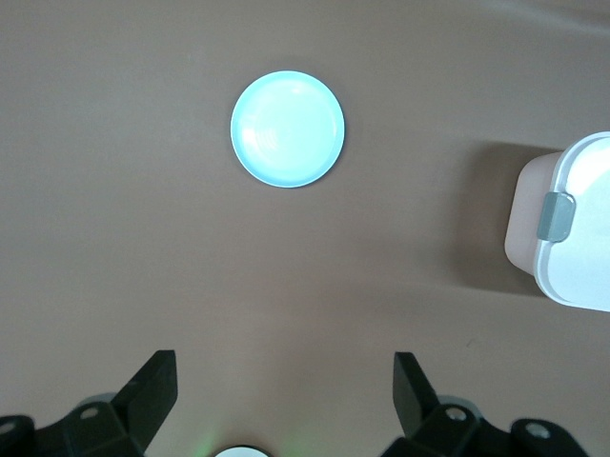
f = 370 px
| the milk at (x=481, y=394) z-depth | Not visible. |
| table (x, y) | (x=284, y=382) |
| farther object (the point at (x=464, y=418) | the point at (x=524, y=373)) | The point at (x=524, y=373). |
